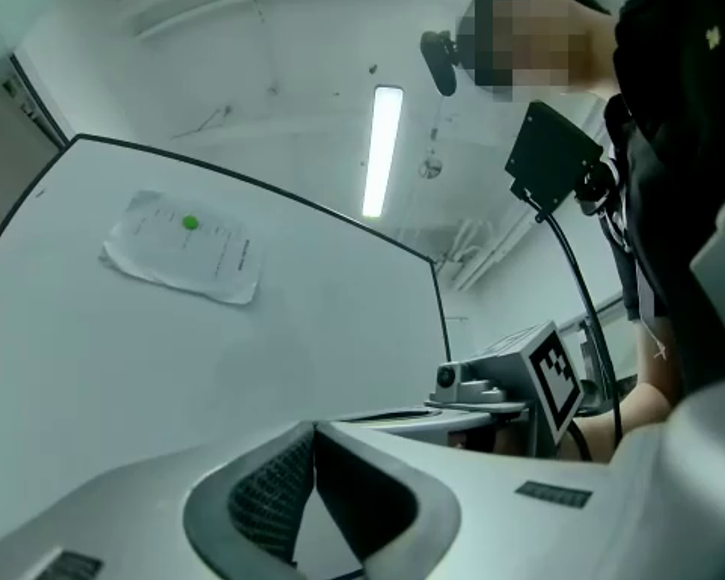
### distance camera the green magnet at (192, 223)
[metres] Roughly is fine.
approximately 0.36 metres

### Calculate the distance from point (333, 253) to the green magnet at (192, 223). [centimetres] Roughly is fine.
approximately 33 centimetres

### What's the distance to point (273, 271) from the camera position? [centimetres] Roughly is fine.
approximately 44 centimetres

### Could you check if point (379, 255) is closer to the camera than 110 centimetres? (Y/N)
Y

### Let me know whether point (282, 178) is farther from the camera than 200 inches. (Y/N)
N

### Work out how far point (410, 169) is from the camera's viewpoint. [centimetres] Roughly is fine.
approximately 245 centimetres

